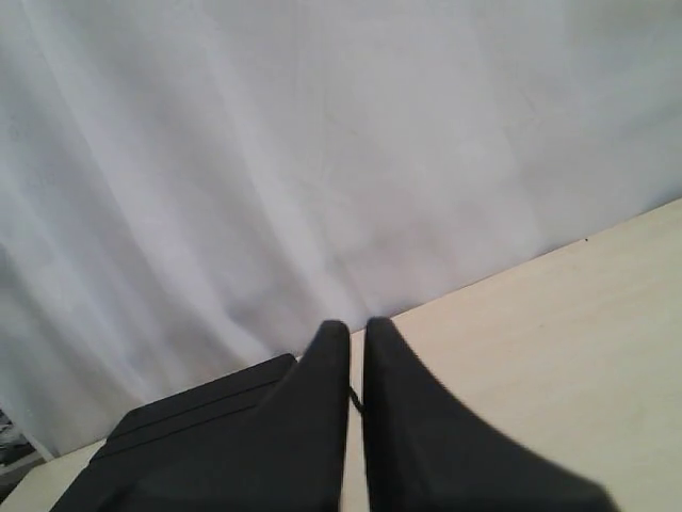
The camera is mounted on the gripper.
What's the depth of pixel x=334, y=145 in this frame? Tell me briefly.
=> The distance from the camera to pixel x=334, y=145 is 0.677 m.
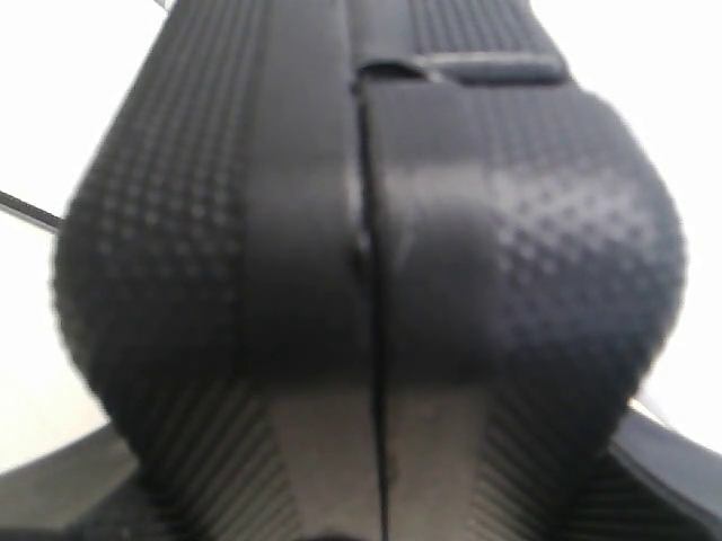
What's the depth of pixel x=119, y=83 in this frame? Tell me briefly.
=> The distance from the camera to pixel x=119, y=83 is 0.348 m.
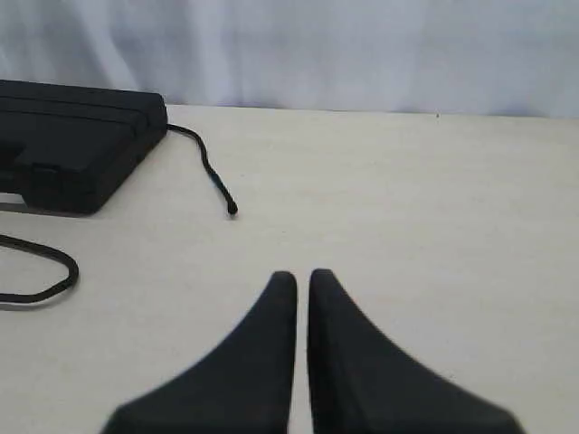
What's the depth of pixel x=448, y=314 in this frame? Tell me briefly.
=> The distance from the camera to pixel x=448, y=314 is 0.356 m.
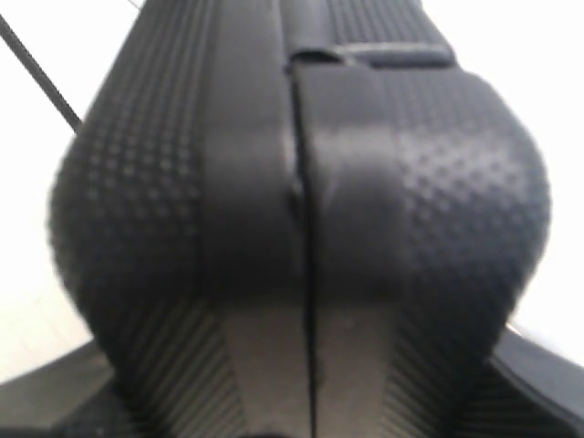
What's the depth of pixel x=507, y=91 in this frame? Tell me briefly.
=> The distance from the camera to pixel x=507, y=91 is 0.344 m.
